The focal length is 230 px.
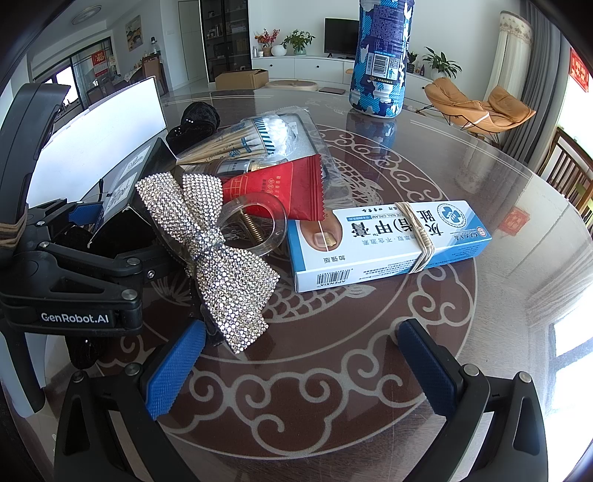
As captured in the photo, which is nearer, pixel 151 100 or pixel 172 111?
pixel 151 100

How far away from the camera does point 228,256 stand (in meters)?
0.087

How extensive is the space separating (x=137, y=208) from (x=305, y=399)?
145 mm

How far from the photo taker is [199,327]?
0.097m

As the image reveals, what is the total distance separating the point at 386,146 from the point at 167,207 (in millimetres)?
241

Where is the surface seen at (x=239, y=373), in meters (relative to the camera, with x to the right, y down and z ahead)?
(-0.030, 0.059, 0.100)

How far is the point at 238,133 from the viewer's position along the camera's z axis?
17.7cm

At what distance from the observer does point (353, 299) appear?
12.4cm

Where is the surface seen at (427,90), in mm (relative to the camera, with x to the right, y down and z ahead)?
(983, -1271, 1213)

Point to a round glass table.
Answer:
[333, 408]

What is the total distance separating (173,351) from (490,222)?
0.866 feet

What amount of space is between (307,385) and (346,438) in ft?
0.115

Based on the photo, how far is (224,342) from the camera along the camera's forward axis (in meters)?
0.109

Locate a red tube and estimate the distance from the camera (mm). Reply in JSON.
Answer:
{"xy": [281, 189], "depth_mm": 123}

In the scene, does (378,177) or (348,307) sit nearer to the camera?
(348,307)

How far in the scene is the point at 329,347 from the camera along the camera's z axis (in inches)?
4.27

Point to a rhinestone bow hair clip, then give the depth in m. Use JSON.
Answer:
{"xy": [218, 252], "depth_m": 0.086}

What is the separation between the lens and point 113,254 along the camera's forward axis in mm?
128

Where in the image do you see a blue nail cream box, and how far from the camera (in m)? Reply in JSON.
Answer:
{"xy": [385, 241], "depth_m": 0.118}

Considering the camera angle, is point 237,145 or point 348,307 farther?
point 237,145

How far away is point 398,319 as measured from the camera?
116 mm
